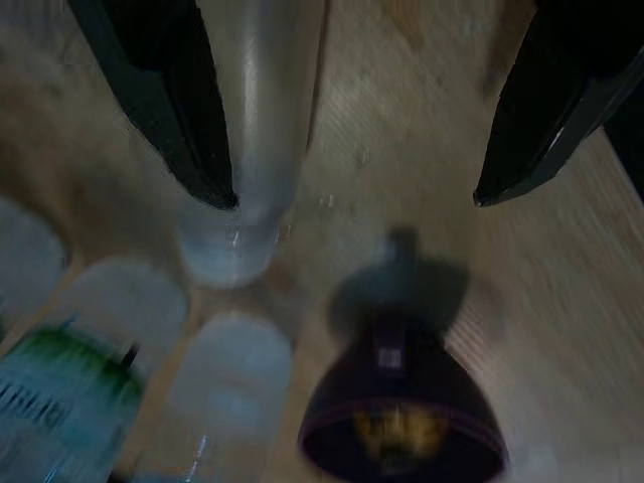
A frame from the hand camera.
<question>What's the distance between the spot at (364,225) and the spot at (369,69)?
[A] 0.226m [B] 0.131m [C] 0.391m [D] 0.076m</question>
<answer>D</answer>
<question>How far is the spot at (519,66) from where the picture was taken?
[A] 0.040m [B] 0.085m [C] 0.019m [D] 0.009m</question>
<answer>B</answer>
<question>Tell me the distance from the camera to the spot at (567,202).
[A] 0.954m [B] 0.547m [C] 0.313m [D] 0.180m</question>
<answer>D</answer>
